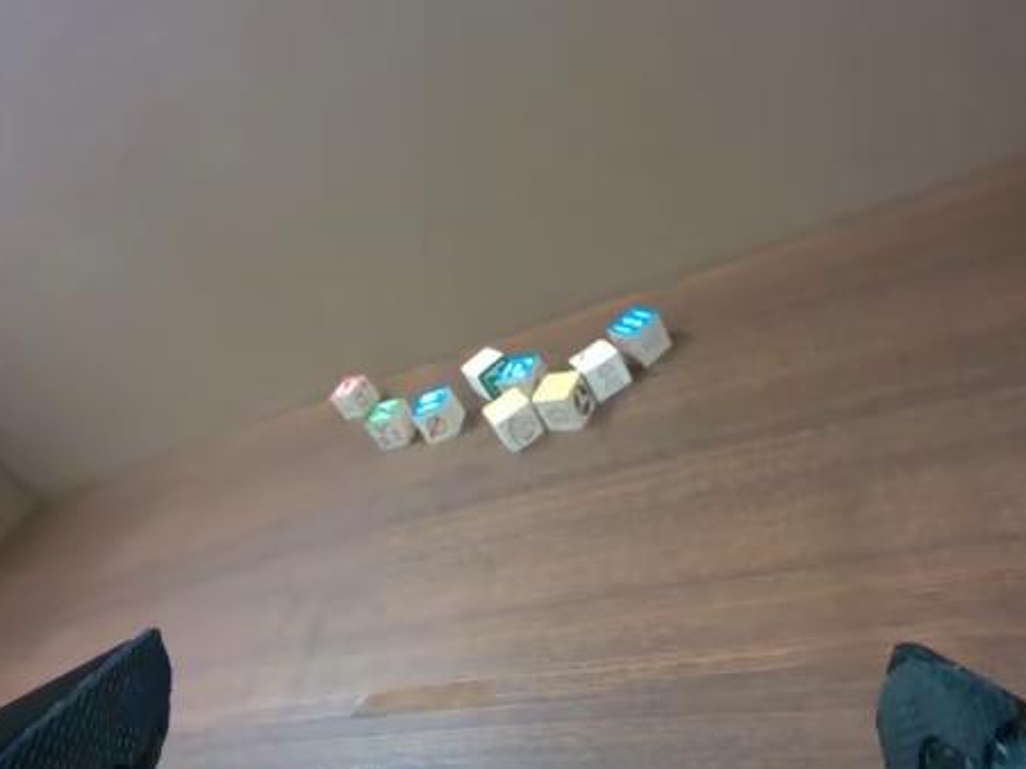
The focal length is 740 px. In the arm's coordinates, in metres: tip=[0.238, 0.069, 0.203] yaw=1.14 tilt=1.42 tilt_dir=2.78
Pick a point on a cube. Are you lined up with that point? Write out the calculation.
Cube: at (565, 401)
Spot straight below the gripper: below the picture
Offset right in the picture ≈ -0.066 m
Offset up in the picture ≈ 0.368 m
Picture right, in the arm's axes = (cos(yaw), sin(yaw)) = (cos(1.14), sin(1.14)) = (0.418, 0.909)
Picture up, in the arm's axes = (-sin(yaw), cos(yaw)) = (-0.909, 0.418)
Move = offset right × picture right + offset up × picture up = -0.066 × (0.418, 0.909) + 0.368 × (-0.909, 0.418) = (-0.362, 0.094) m
Target = tip + move = (0.238, 0.069) + (-0.362, 0.094) = (-0.124, 0.163) m
Length of the move = √((-0.362)² + 0.094²) = 0.374 m
Lined up (within 0.02 m)? 0.374 ≥ 0.02, so no
